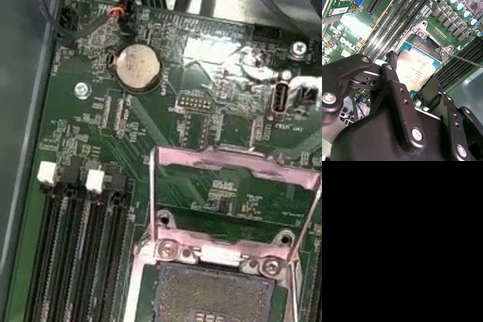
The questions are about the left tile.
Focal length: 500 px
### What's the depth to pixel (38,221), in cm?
23.1 cm

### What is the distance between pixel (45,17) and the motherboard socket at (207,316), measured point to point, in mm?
144 mm

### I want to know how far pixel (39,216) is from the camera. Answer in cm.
23.1 cm

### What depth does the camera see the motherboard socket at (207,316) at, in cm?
21.7 cm

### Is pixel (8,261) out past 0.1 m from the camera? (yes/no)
Yes

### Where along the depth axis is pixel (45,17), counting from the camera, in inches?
8.4 in

